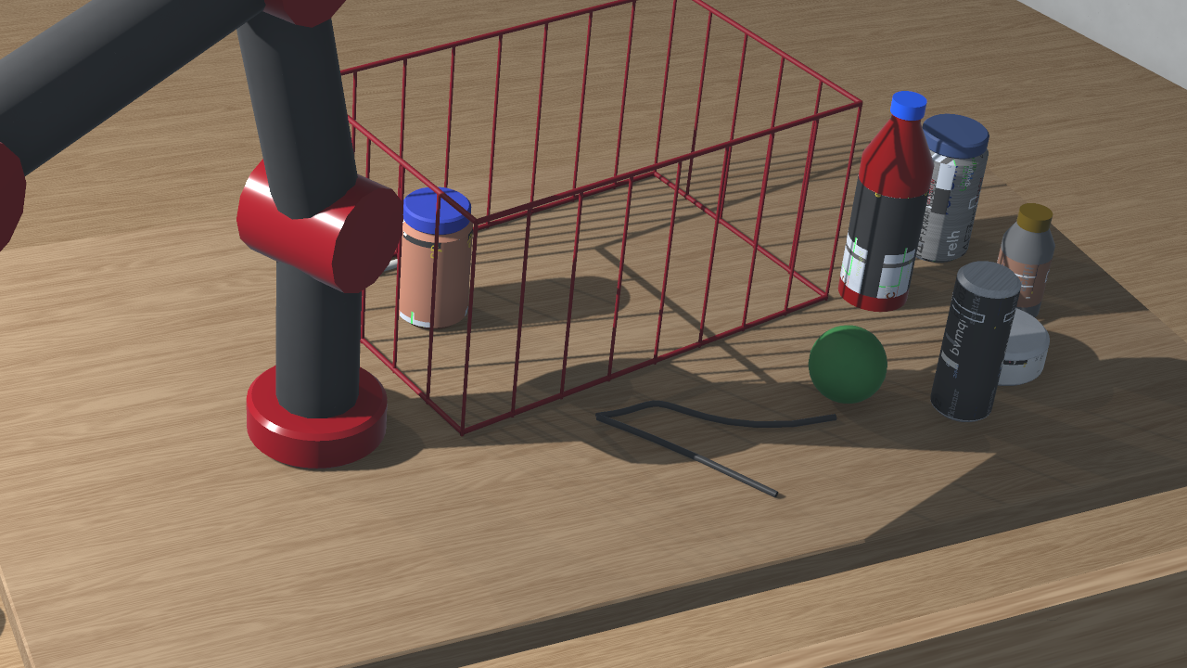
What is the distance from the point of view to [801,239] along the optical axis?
2.042 meters

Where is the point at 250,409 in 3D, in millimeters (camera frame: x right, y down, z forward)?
(-271, 60, 1693)

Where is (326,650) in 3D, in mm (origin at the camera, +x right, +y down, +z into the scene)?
(-189, 225, 1520)

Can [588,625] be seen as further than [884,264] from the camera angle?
No

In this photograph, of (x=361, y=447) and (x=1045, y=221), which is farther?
(x=1045, y=221)

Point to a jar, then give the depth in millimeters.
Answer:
[952, 186], 1975 millimeters

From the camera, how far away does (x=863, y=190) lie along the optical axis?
6.223ft

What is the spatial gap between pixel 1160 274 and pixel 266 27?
103.12 inches

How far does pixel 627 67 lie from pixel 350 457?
20.73 inches

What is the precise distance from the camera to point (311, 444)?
1.670m

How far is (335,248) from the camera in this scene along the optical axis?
61.65 inches

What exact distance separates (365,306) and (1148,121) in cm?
272.8

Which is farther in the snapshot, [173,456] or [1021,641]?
[173,456]

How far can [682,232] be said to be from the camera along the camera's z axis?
6.674 feet

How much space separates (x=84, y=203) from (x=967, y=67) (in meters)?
1.816

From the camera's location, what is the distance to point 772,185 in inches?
83.61

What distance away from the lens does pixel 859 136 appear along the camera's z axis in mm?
2222

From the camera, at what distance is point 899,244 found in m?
1.910
